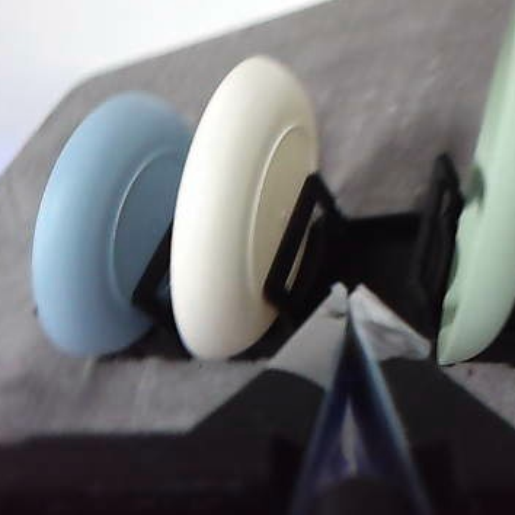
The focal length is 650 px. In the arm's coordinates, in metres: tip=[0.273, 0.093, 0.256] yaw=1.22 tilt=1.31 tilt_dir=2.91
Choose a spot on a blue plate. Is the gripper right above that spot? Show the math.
Blue plate: at (93, 220)
Where the gripper would land: below the picture
Gap right in the picture ≈ -0.225 m
Gap up in the picture ≈ 0.230 m
Picture right, in the arm's axes = (cos(yaw), sin(yaw)) = (cos(1.22), sin(1.22)) = (0.344, 0.939)
Picture up, in the arm's axes = (-sin(yaw), cos(yaw)) = (-0.939, 0.344)
Move = gap right · picture right + gap up · picture up = -0.225 · (0.344, 0.939) + 0.230 · (-0.939, 0.344) = (-0.293, -0.132) m
Target = tip + move = (0.273, 0.093) + (-0.293, -0.132) = (-0.020, -0.039) m
Length of the move = √((-0.293)² + (-0.132)²) = 0.321 m
Lined up (within 0.02 m)? 0.321 ≥ 0.02, so no
